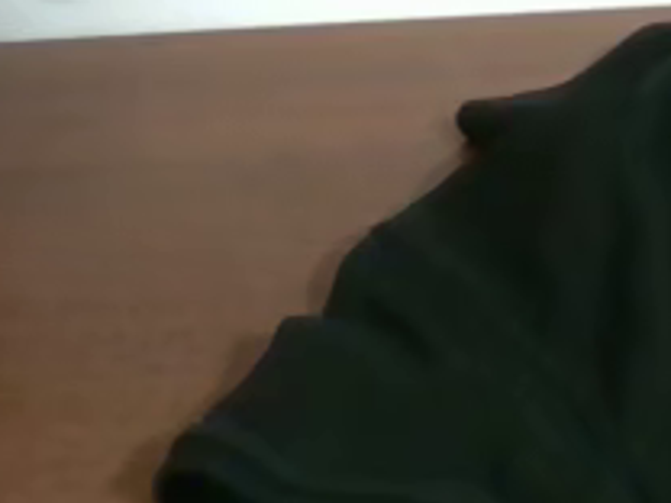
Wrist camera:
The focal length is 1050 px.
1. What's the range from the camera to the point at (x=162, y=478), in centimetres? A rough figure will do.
Approximately 32 cm
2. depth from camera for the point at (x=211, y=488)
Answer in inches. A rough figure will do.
Approximately 13 in
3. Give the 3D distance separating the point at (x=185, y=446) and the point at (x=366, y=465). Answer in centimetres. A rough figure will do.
Approximately 6 cm
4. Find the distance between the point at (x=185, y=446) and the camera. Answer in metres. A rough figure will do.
Approximately 0.33 m
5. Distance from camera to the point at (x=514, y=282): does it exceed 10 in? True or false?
True
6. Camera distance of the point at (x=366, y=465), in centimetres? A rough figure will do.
Approximately 32 cm
